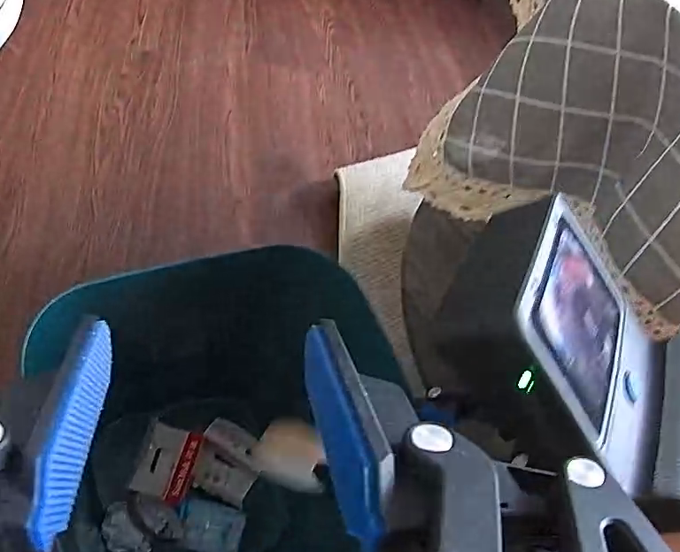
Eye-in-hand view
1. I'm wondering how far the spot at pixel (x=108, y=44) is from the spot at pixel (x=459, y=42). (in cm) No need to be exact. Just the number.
77
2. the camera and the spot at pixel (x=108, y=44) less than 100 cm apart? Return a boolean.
true
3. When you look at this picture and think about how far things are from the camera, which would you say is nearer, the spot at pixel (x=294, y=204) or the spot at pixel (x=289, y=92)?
spot at pixel (x=294, y=204)
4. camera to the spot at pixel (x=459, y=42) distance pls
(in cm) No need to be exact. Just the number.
114
